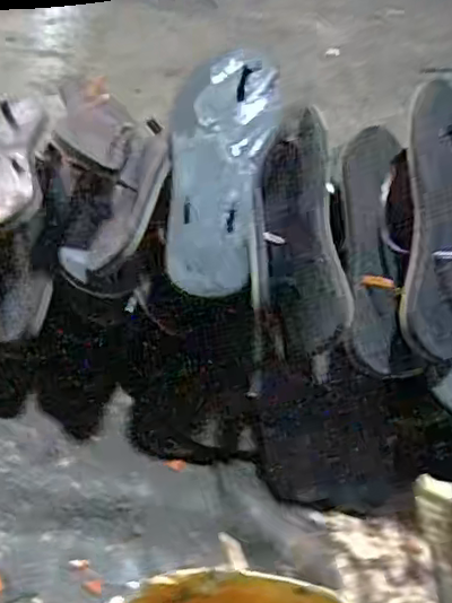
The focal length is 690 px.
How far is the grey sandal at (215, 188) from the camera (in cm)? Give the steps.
Opposite edges: (243, 50), (192, 295)
Physical span ~ 22.3 cm
Span in the image = sqrt((243 - 192)**2 + (295 - 50)**2) = 250 px
Distance from the camera = focal length * physical span / span in the image = 690 * 22.3 / 250 = 61.5 cm
